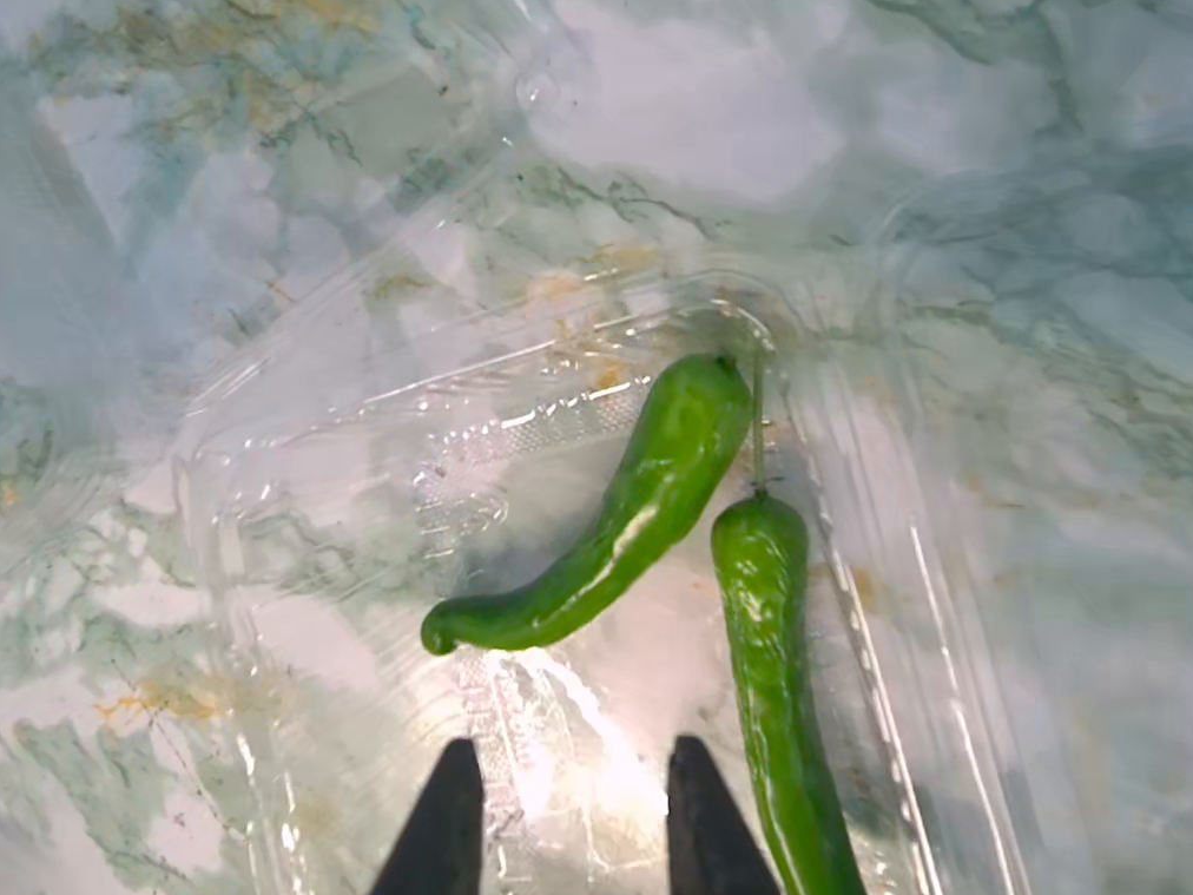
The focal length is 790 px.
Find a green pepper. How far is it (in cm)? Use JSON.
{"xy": [691, 423], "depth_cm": 16.7}
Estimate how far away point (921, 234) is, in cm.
16.8
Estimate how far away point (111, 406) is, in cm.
24.3
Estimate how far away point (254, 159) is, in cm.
22.4
